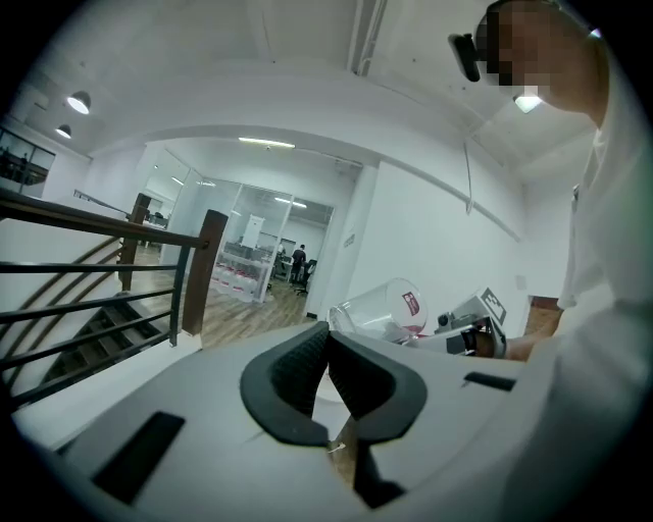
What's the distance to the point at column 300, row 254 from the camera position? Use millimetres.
4153 mm

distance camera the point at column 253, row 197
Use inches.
119.8 in

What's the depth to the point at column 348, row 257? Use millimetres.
1513 mm

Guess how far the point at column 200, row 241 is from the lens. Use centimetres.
104.0 cm

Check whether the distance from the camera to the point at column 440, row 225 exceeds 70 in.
no

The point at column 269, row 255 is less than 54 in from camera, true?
no

